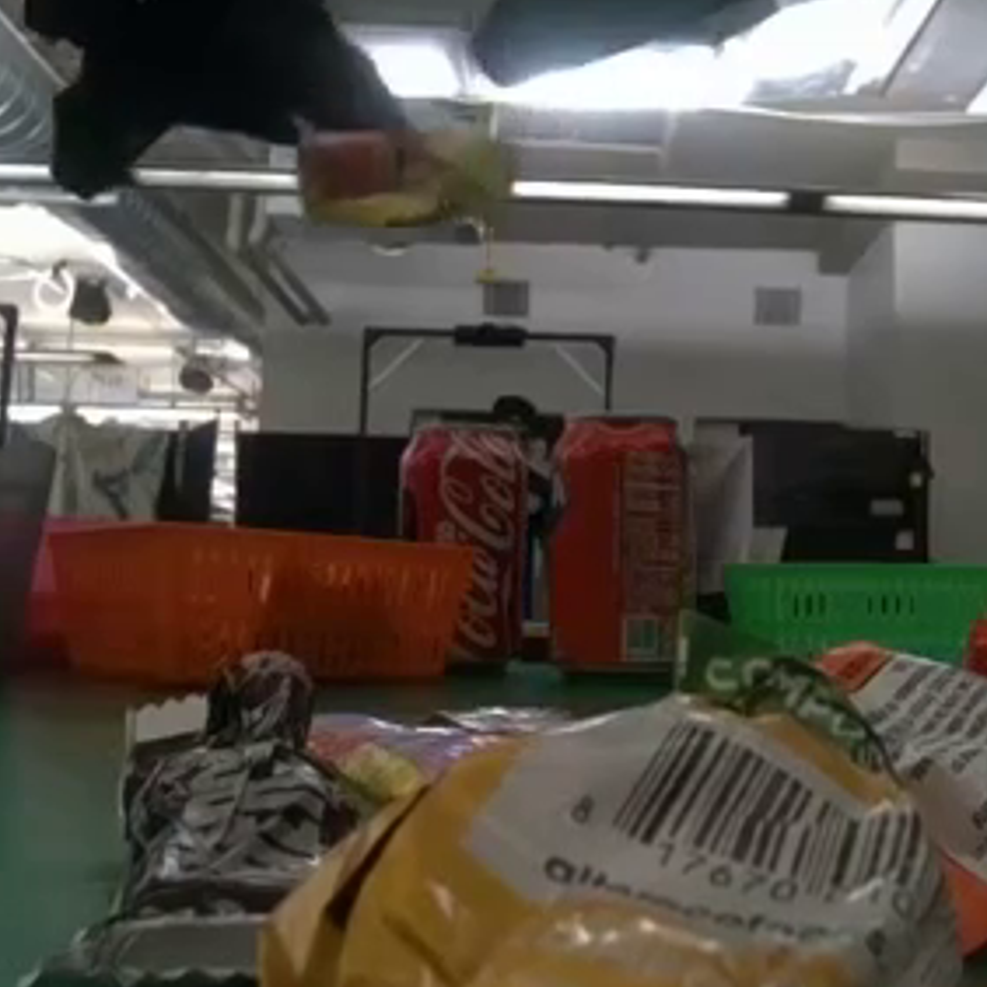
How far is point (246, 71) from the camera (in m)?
0.324
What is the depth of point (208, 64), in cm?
33.8
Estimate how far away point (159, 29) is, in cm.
31.4
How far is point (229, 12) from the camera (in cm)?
31.5
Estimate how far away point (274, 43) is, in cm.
32.3
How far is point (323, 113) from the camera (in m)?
0.336
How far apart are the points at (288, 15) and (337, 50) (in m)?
0.016
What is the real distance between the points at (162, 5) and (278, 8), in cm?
3.6
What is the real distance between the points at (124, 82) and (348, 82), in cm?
7.2
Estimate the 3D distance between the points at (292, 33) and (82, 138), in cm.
8.5
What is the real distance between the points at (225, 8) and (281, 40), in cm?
1.8
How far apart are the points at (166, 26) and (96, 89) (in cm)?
7.6
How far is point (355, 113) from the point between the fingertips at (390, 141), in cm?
1.6
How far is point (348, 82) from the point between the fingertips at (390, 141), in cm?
2.1
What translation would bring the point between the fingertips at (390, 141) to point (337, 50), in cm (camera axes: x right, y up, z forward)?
-1.3, 2.3, -1.3
